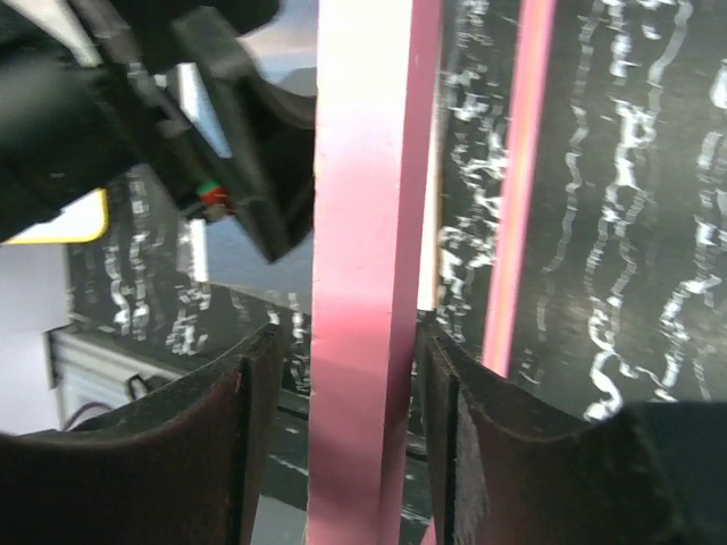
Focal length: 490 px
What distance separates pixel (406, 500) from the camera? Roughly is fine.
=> 52 cm
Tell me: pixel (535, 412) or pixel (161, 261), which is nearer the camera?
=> Pixel (535, 412)
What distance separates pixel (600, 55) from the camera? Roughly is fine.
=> 37 cm
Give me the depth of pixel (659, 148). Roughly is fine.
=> 36 cm
